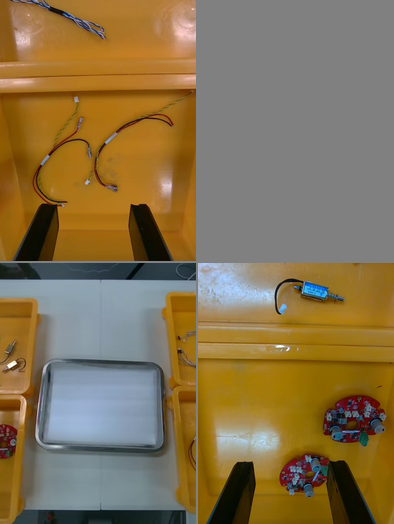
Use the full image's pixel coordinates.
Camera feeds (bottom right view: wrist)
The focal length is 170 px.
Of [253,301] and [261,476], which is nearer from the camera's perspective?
[253,301]

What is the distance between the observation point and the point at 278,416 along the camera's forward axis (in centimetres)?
25.7

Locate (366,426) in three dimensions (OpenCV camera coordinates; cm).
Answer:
(11.0, 5.2, 26.0)

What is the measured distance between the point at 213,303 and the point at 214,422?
6.74 inches

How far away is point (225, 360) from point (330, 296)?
15.6 cm

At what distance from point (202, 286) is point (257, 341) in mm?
113

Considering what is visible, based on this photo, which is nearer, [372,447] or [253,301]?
[253,301]

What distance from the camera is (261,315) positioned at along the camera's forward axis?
0.204m

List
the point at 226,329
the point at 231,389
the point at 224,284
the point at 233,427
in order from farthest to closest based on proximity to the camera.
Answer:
1. the point at 233,427
2. the point at 231,389
3. the point at 224,284
4. the point at 226,329

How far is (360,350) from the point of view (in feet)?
0.528

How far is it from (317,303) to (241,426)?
208mm

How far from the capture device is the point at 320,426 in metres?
0.267

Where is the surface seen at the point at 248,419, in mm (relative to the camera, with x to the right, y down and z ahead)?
(-74, 41, 257)

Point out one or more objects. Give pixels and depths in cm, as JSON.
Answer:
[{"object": "circuit board", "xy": [306, 474], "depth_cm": 29.3}]

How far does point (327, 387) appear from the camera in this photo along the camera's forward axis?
242 millimetres

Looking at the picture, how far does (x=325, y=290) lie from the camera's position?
0.183 m

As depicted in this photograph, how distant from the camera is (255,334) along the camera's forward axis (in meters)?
0.153

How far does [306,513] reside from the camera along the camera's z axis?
1.000 ft
